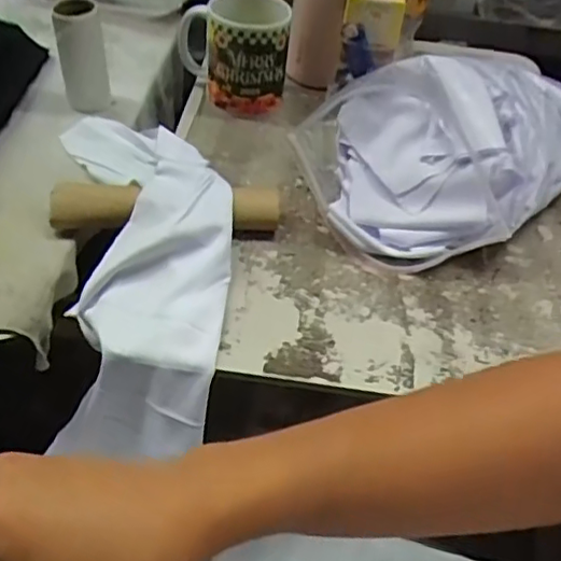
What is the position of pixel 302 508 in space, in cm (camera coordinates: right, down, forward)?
(0.9, 10.0, 28.9)

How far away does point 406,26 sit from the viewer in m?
0.694

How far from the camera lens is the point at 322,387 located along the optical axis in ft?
1.503

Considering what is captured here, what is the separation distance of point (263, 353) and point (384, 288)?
0.394ft

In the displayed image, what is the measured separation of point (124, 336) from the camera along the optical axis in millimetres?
465

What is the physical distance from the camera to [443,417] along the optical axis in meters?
0.319

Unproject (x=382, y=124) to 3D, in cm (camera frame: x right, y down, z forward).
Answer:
(8.9, -13.6, 57.2)

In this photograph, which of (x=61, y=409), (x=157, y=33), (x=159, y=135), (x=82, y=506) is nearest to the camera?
(x=82, y=506)

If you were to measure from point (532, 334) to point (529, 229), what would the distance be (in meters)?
0.127

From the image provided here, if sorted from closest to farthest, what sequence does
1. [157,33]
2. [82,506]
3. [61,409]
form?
[82,506] → [157,33] → [61,409]

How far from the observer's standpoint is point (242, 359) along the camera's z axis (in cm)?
46.4

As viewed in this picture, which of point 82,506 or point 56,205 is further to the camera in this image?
point 56,205

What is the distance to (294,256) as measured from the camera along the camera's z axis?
54.5 cm

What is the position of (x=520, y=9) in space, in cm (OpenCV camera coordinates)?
(32.8, -37.0, 89.6)

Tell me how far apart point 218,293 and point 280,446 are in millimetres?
209

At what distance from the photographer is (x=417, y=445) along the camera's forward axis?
0.306 metres

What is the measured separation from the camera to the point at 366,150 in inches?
22.62

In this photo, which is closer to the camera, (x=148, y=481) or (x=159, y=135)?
(x=148, y=481)

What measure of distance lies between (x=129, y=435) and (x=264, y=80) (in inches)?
14.66

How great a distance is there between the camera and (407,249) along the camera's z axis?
54.0 centimetres

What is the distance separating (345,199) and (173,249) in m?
0.157

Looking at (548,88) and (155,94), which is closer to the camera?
(548,88)

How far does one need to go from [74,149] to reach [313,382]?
1.074ft
